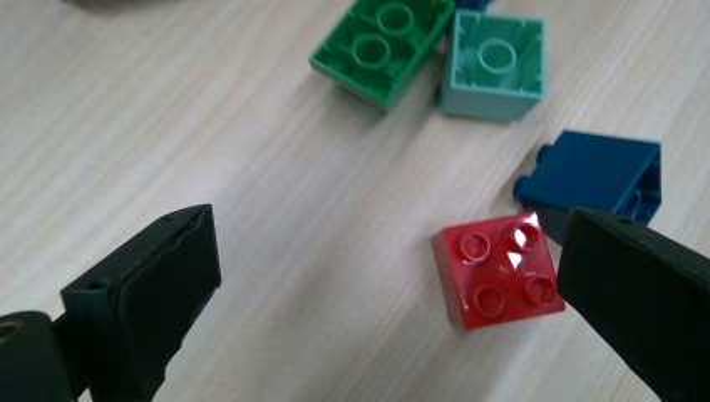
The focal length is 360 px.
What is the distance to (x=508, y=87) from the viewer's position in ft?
0.442

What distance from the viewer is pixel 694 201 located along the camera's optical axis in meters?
0.136

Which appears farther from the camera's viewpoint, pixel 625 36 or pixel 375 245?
pixel 625 36

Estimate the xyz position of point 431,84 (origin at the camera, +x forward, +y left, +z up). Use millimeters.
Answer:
(149, -32, 47)

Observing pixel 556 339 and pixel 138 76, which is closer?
pixel 556 339

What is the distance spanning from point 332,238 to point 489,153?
0.228 feet

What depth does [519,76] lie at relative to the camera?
0.135 meters

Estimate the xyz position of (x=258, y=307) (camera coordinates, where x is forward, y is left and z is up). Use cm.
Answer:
(12.8, 3.3, -3.8)

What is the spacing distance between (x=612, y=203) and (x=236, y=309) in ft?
0.409

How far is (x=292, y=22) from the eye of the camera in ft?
0.515

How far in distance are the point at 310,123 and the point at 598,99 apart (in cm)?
11.7

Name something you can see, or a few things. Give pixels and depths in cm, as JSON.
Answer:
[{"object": "dark blue brick", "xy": [595, 173], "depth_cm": 11.3}, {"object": "green brick", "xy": [380, 44], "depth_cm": 12.9}, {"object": "red brick", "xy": [498, 270], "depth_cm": 11.1}, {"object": "mint brick", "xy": [493, 62], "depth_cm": 13.3}]

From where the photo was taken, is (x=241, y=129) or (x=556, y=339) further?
(x=241, y=129)

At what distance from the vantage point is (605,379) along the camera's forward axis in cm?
12.1

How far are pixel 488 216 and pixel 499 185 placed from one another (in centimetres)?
1.4

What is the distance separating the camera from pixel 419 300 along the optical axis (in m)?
0.128

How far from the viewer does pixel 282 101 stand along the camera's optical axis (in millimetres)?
148

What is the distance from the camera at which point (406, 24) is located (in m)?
0.134
